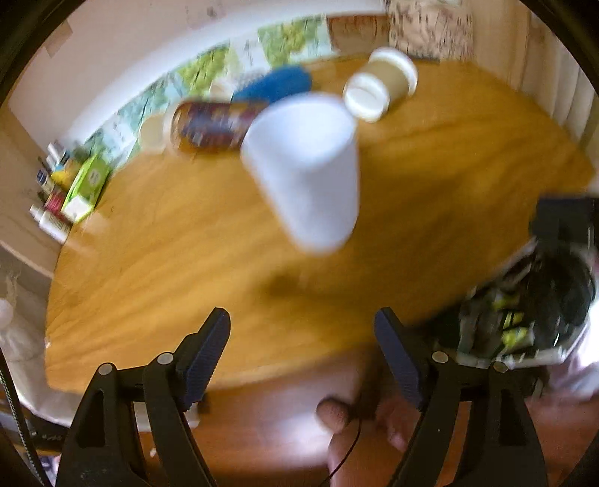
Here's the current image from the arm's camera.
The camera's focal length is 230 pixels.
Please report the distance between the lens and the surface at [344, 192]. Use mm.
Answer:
118 mm
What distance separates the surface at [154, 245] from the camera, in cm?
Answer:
21.2 cm
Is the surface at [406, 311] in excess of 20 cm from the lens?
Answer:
no
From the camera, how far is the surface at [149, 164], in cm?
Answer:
30.8 cm
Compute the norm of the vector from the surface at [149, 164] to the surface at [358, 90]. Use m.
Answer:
0.337 m
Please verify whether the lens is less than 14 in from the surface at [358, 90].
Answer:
yes
